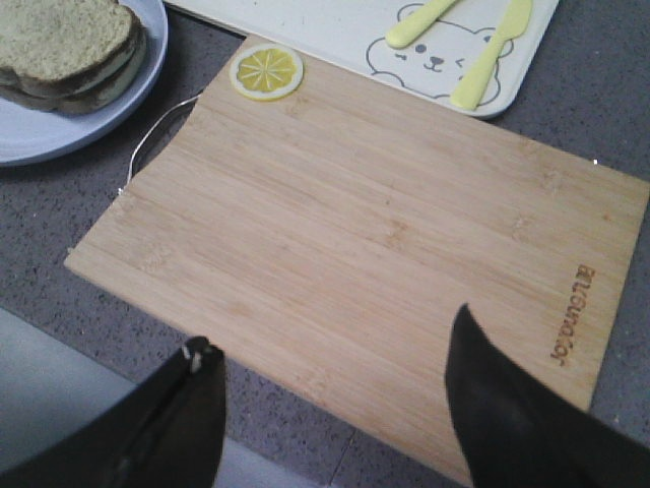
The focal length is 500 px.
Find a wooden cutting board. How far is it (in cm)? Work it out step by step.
Pixel: (315, 229)
Edge pixels: (180, 131), (600, 358)
Size in pixels = sqrt((600 - 180)^2 + (358 - 131)^2) = 477 px
True size: about 31.9 cm
Distance = focal length * true size / size in pixels = 500 * 31.9 / 477 = 33.4 cm
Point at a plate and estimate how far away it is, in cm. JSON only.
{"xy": [35, 136], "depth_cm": 39.1}
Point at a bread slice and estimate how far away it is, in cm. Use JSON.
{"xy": [62, 46], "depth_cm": 36.8}
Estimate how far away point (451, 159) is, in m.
0.363
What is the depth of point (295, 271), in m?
0.326
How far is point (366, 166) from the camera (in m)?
0.361
